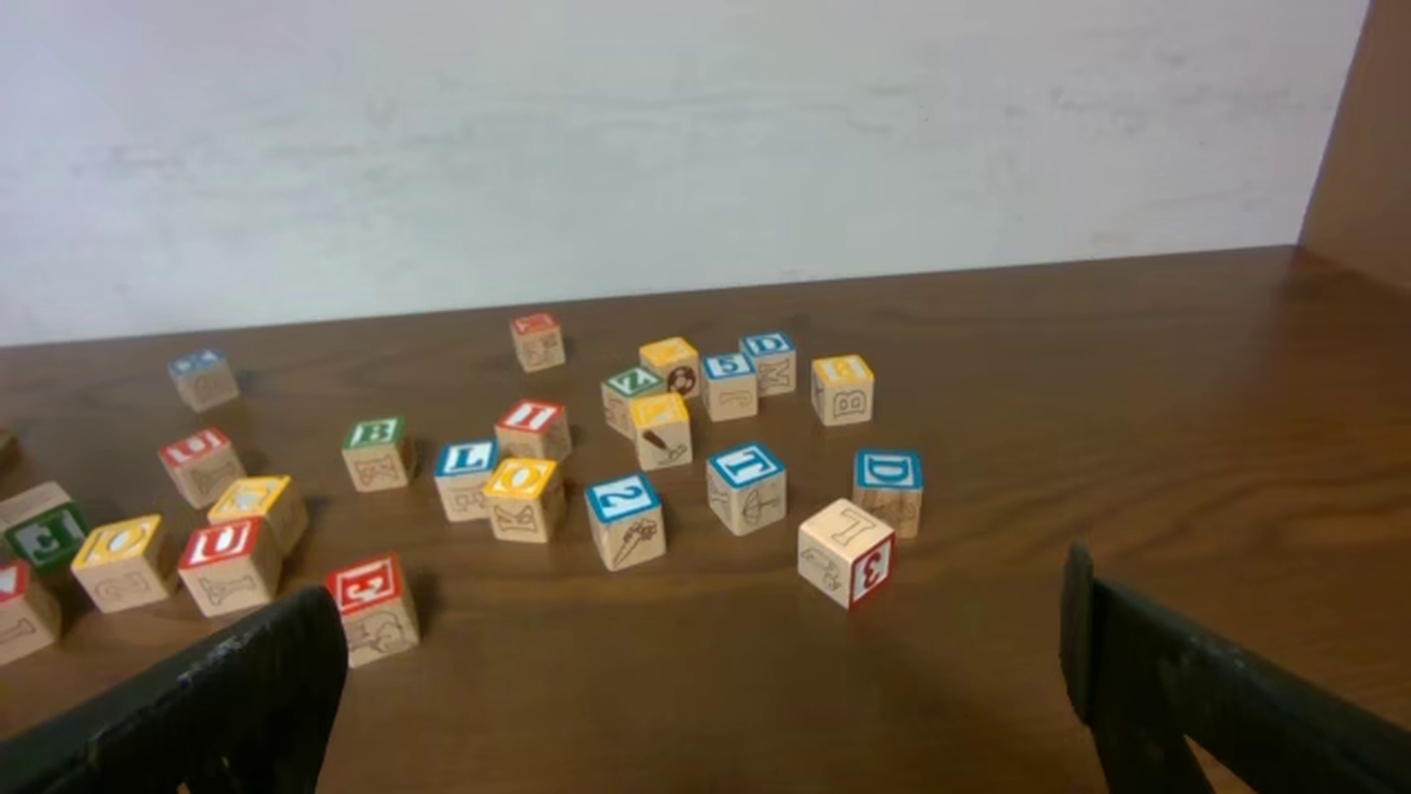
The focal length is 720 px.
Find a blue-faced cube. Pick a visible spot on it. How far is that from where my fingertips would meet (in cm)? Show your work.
Where the fingertips would meet: at (697, 657), depth ≈ 9.5 cm
Blue-faced cube: at (746, 484), depth ≈ 34.1 cm
Ahead = object depth - fingertip depth = 34.1 - 9.5 = 24.6 cm
Right of the fingertips ≈ 2.3 cm
Down from the fingertips ≈ 0.8 cm
Distance = sqrt(ahead^2 + right^2 + down^2) = sqrt(24.6^2 + 2.3^2 + 0.8^2) = 24.7 cm
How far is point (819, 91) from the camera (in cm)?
54.7
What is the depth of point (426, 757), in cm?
26.2
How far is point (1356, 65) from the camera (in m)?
0.56
